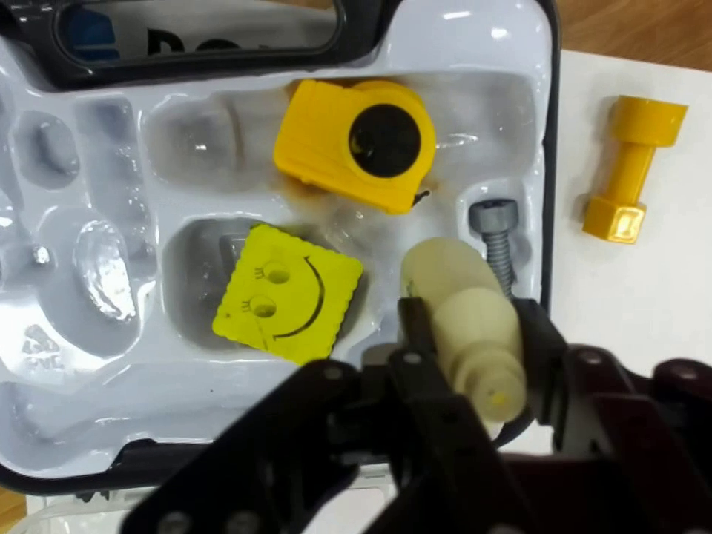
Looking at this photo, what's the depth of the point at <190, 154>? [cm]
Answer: Around 22.8cm.
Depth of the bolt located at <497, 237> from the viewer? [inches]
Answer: Around 9.0in.
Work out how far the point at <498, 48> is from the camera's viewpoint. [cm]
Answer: Around 20.2cm.
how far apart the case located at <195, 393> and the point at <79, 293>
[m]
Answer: Around 0.070m.
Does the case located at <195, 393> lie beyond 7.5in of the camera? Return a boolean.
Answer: True
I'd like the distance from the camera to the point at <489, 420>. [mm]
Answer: Around 138mm.
